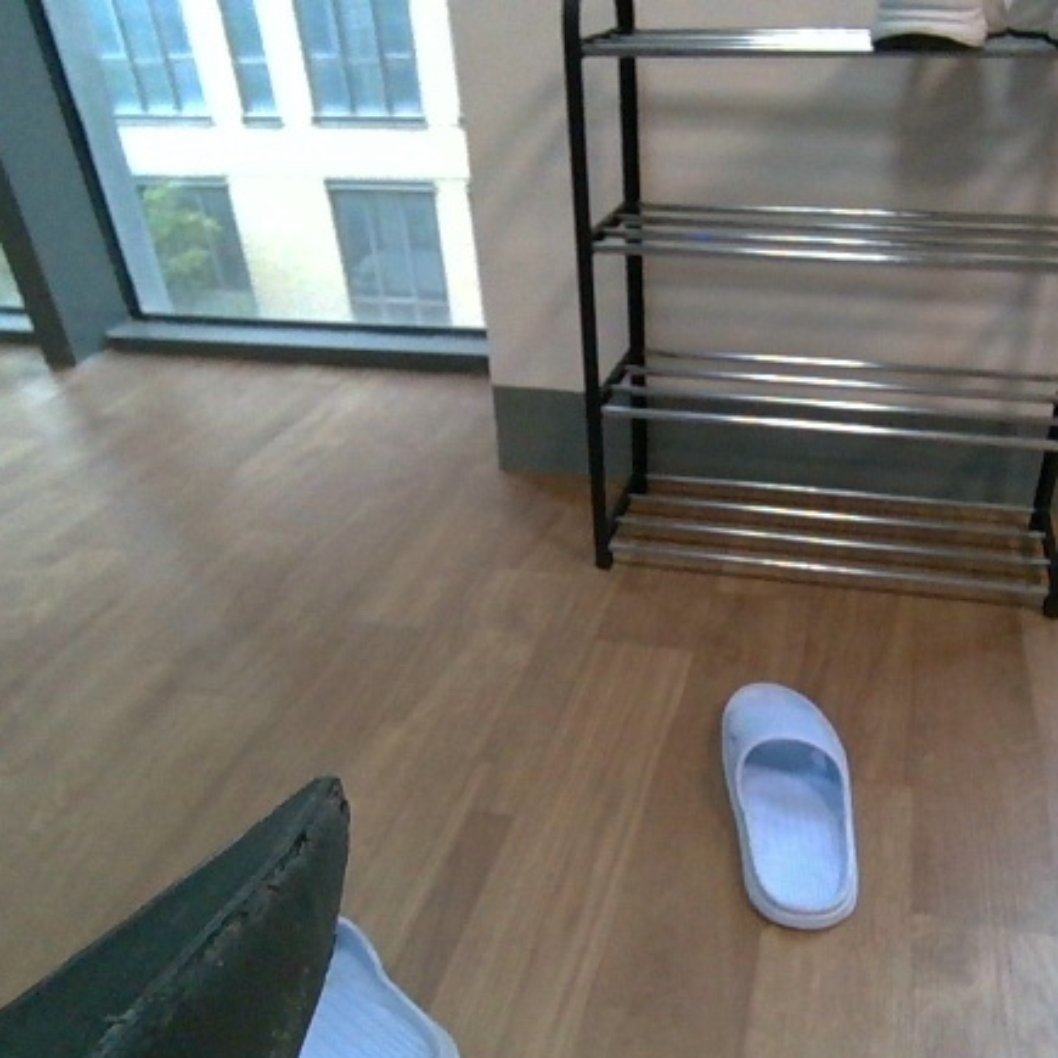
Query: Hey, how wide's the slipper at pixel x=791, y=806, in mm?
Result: About 101 millimetres.
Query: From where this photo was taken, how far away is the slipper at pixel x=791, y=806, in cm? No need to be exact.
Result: About 81 centimetres.
